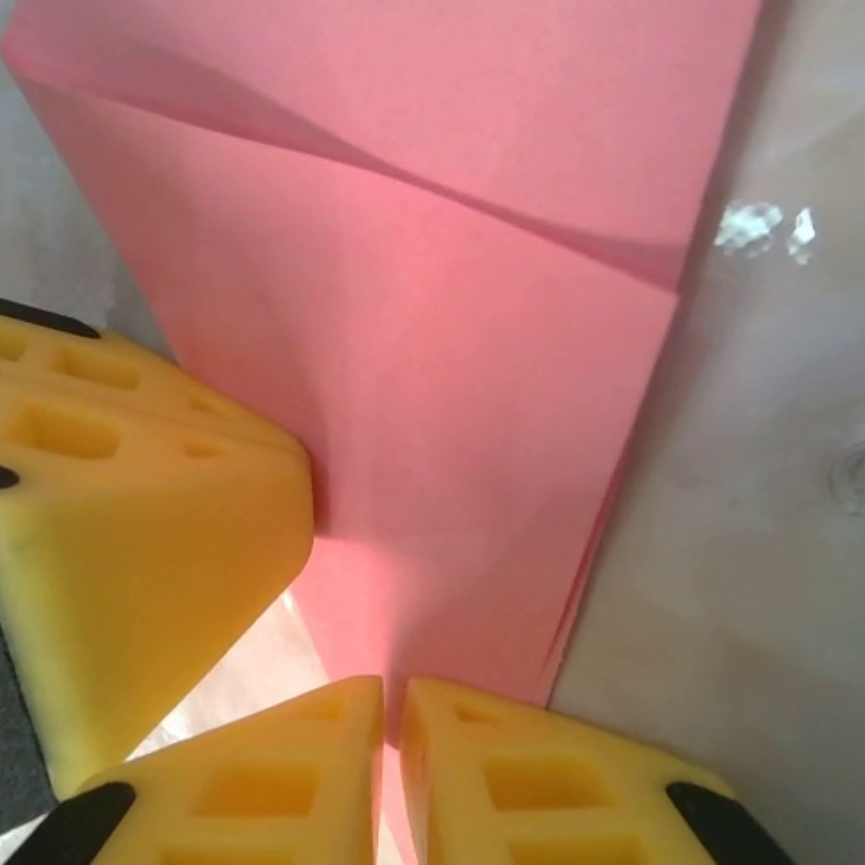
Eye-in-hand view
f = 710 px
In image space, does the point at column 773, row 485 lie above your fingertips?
Yes.
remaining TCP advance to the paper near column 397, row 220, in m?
The paper near column 397, row 220: 0.005 m.
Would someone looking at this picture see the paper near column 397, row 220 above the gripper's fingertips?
Yes.
